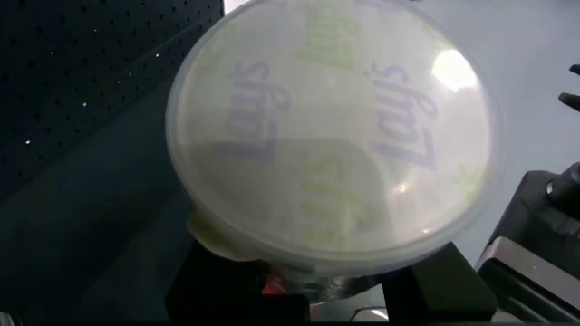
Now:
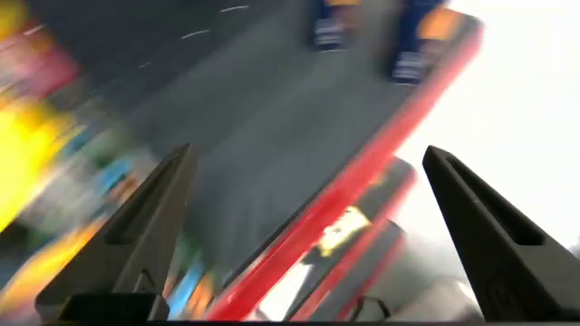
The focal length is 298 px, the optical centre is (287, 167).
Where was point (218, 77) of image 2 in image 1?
[101, 170]
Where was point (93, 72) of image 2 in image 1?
out of view
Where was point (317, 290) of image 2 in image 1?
out of view
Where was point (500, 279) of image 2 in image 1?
on the gripper
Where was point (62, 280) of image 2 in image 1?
on the gripper
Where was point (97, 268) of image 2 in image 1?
on the gripper
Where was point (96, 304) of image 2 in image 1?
on the gripper
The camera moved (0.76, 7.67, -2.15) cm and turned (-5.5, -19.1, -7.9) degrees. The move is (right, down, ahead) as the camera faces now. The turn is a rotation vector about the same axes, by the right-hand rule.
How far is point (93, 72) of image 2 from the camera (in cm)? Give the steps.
Same point in image 1: out of view, so can't triangulate
Estimated depth ≈ 37.6 cm
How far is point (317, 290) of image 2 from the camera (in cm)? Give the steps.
Same point in image 1: out of view, so can't triangulate
Estimated depth ≈ 64.9 cm
